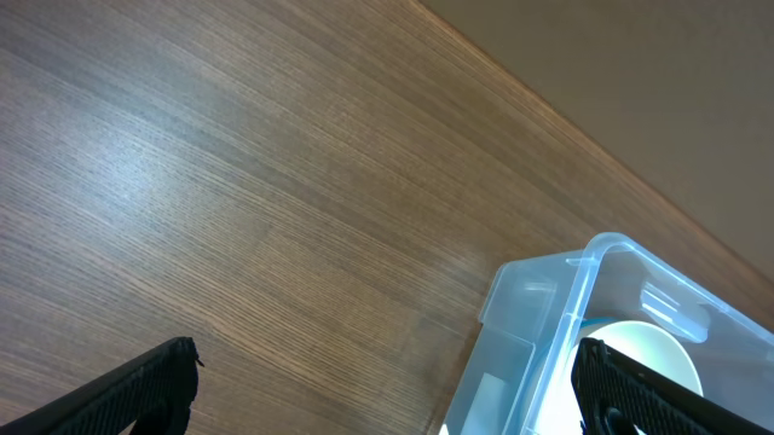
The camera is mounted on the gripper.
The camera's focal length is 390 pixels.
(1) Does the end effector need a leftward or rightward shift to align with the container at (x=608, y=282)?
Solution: Right
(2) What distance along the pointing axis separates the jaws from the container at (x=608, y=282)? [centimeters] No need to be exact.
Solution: Around 23 cm
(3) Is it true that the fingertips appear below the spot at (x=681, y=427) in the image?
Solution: No
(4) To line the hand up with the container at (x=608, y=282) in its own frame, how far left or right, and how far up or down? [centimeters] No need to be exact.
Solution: Right 20 cm / down 14 cm
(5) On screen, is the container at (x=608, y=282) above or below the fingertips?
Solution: Above
